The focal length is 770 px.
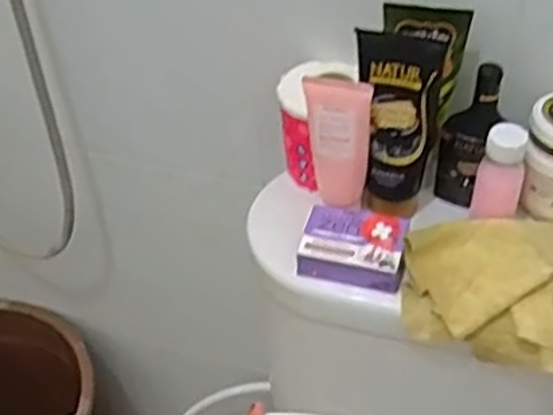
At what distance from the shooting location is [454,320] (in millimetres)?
637

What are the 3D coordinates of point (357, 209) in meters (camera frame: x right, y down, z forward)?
(0.074, 0.002, 0.706)

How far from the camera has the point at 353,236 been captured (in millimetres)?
676

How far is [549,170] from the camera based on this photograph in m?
0.655

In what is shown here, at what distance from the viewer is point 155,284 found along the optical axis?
1.073 metres

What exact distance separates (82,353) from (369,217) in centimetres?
68.4

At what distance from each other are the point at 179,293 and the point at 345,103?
1.630 feet

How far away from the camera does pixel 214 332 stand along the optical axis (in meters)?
1.069

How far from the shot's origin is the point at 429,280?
655 mm

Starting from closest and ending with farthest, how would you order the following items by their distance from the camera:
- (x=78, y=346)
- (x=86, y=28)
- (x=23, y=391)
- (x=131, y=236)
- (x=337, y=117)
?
(x=337, y=117)
(x=86, y=28)
(x=131, y=236)
(x=78, y=346)
(x=23, y=391)

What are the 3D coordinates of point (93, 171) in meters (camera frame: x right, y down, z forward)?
(-0.235, -0.046, 1.000)

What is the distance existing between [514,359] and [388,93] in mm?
247

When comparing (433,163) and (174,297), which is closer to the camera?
(433,163)

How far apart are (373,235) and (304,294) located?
0.265 feet

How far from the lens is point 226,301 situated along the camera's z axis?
102.4 cm

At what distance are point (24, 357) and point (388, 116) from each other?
1.007m

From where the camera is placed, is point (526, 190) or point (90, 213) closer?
point (526, 190)

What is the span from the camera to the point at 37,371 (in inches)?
57.02

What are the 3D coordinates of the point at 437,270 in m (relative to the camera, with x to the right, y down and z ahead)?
(0.137, 0.053, 0.654)

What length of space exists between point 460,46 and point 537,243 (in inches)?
7.14

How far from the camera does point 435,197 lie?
74.9 centimetres

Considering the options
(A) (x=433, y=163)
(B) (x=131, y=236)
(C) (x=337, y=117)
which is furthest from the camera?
(B) (x=131, y=236)
